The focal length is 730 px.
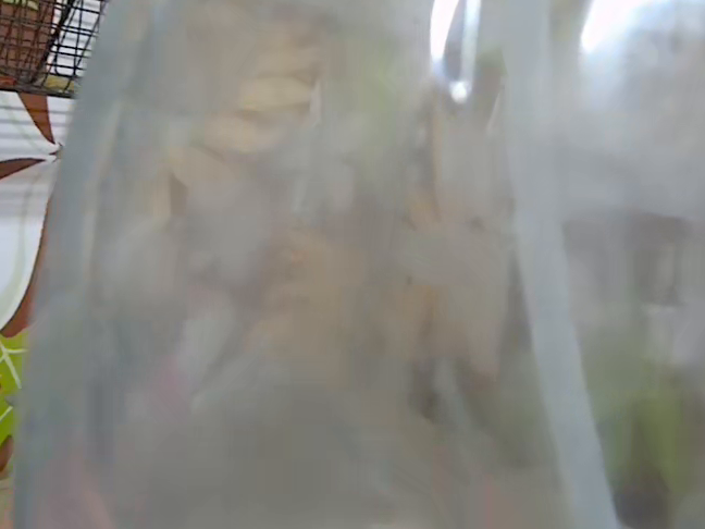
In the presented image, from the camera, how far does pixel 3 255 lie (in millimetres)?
564

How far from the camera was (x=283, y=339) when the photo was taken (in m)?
0.08

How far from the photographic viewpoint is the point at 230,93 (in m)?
0.09

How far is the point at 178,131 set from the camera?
9.1cm

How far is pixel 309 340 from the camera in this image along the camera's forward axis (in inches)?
3.09
